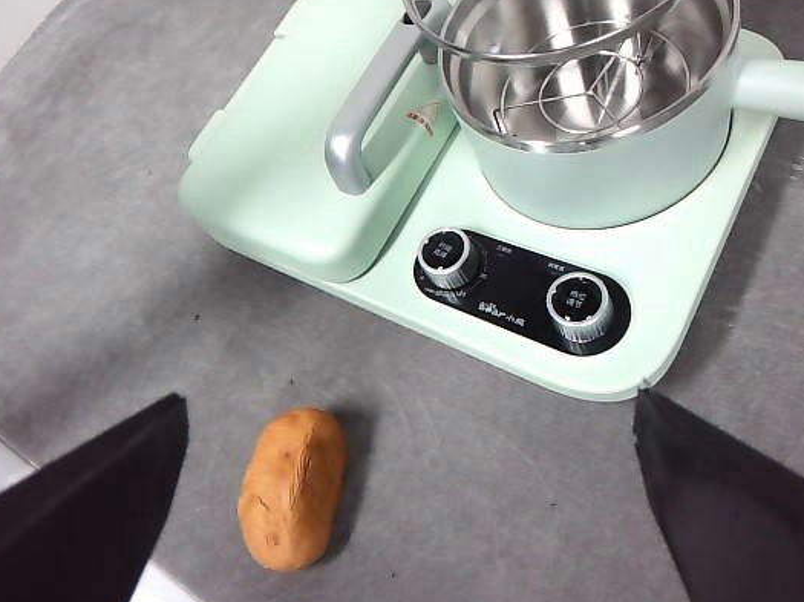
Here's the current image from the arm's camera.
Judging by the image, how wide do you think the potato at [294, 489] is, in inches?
around 2.3 inches
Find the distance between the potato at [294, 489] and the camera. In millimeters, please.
around 398 millimeters
